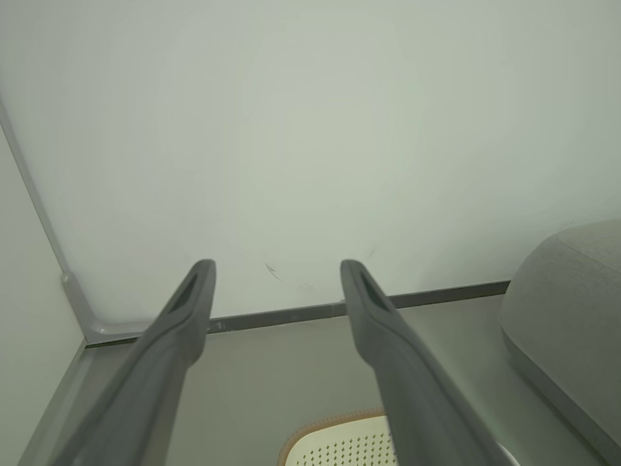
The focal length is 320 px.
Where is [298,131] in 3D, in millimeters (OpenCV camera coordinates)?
(-29, -234, 734)

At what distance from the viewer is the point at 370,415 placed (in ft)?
1.681

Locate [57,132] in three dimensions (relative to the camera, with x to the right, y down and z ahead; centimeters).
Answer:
(-55.9, -22.5, 64.5)

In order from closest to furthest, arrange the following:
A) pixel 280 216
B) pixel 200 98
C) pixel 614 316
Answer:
1. pixel 614 316
2. pixel 200 98
3. pixel 280 216

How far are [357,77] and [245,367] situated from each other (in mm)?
745

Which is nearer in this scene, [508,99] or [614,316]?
[614,316]

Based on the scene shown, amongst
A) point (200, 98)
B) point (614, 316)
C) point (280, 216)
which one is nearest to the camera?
point (614, 316)

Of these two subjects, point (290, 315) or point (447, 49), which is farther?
point (290, 315)

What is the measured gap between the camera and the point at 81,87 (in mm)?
623

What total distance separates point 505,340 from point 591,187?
547mm

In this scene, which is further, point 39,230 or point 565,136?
point 565,136

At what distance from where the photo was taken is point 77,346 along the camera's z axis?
0.741 metres

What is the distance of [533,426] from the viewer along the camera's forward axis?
2.145ft

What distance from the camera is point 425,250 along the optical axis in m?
0.928

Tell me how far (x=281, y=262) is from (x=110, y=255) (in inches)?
17.66

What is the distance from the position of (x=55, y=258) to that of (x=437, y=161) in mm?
988

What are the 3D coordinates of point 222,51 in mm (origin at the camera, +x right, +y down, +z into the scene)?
(-183, -376, 645)

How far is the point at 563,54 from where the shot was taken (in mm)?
760

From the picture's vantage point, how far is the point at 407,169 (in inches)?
32.11

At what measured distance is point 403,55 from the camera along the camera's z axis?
70.6cm

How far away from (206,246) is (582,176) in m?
1.053

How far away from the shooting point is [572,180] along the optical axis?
914 mm

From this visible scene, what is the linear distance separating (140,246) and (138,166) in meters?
0.208
